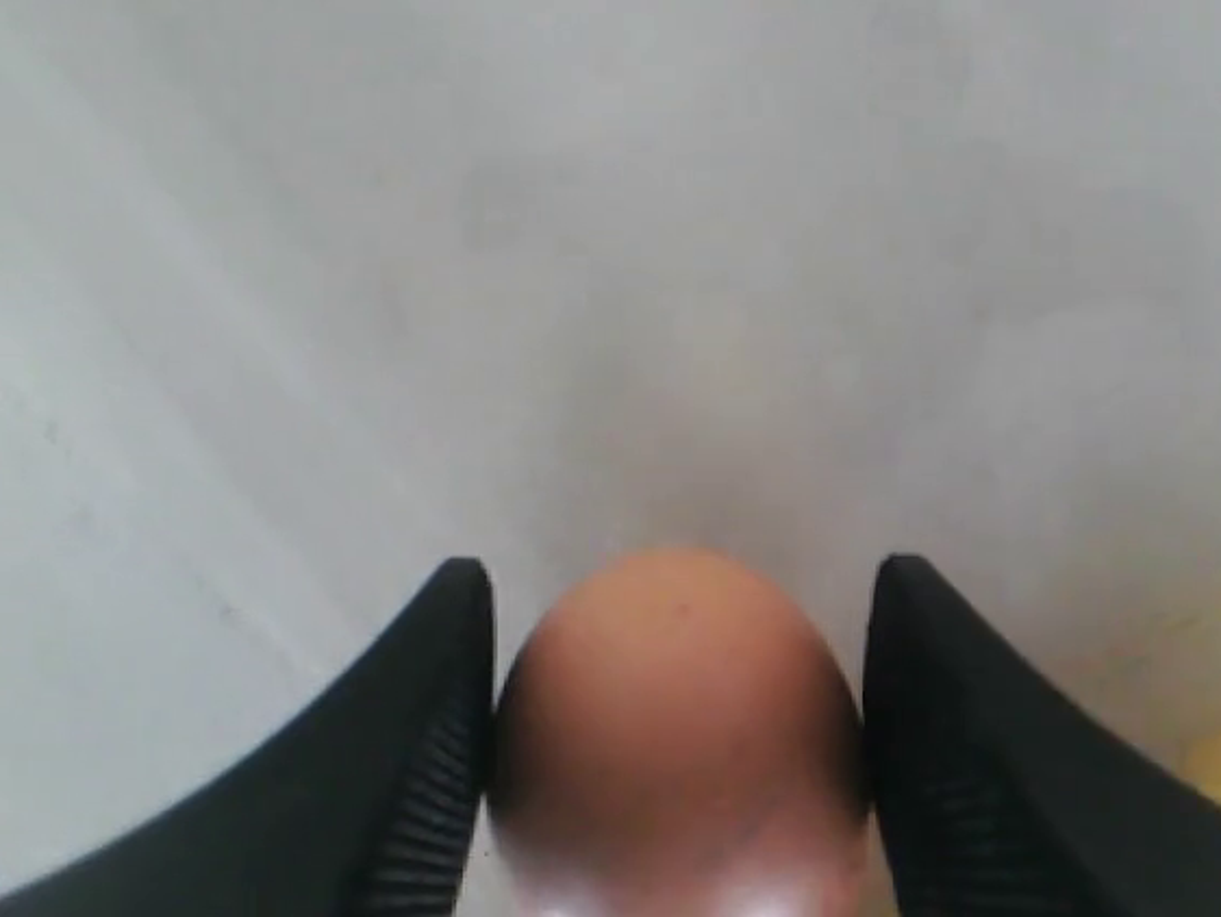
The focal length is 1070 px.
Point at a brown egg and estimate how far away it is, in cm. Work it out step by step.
Location: (681, 731)
Edge pixels: (498, 733), (859, 733)
Size in pixels = 859 - 498 = 361 px
Real size ~ 3.6 cm
Distance = focal length * real size / size in pixels = 1070 * 3.6 / 361 = 10.7 cm
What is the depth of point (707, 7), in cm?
12.6
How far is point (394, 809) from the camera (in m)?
0.081
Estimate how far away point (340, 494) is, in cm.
16.2
